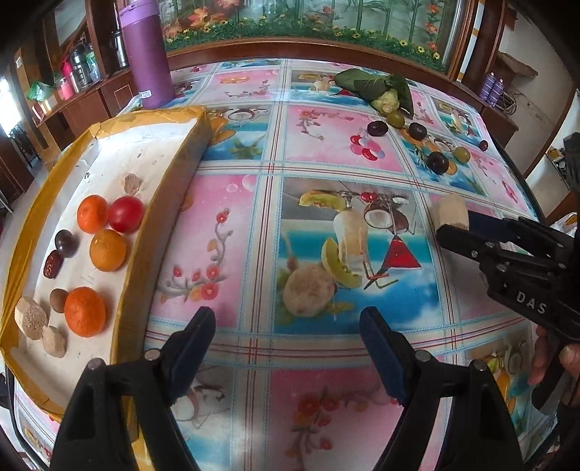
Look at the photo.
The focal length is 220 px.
Input: Estimate the true distance between the spot at x=429, y=206 and the spot at x=292, y=300. Use centimetres.
Output: They're about 16 cm apart.
Input: Need depth of the spot at x=359, y=282 from the camera. Use centimetres.
Output: 14 cm.
Input: How far away from the viewer does the spot at x=429, y=206 sit? Use centimetres.
Output: The camera is 18 cm from the spot at x=429, y=206.
Input: Checking: how far is the spot at x=359, y=282 from the spot at x=223, y=94? Use centimetres.
Output: Looks like 34 cm.
